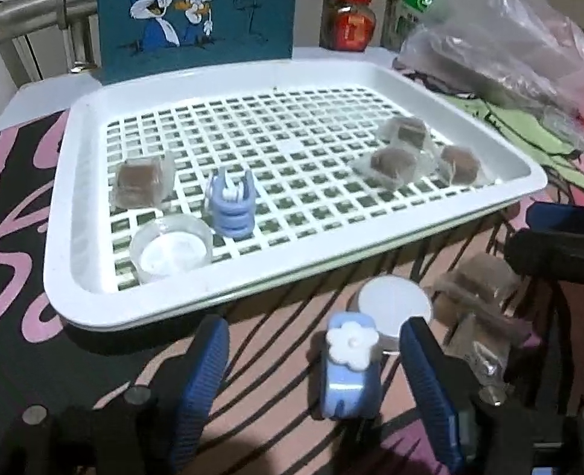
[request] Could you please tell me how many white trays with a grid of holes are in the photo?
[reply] There is one white tray with a grid of holes.
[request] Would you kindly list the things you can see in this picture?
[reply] I can see a white tray, a small blue pronged object, a blue object with a white flower shape, white round objects, small wrapped brownish items, clear plastic, a patterned cloth and dark gripper fingers.
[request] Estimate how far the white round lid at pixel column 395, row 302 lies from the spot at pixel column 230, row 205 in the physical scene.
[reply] Best guess: 9 centimetres.
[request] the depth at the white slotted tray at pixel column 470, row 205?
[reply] Approximately 18 centimetres.
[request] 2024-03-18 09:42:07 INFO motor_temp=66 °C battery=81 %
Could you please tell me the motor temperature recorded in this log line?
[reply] 66 °C
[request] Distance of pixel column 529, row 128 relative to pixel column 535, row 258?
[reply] About 34 centimetres.
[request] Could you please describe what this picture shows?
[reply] A dark gripper reaches over a table with a patterned cloth, where small objects and wrapped items lie in and around a white tray.
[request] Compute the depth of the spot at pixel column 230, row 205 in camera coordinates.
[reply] Its depth is about 18 centimetres.
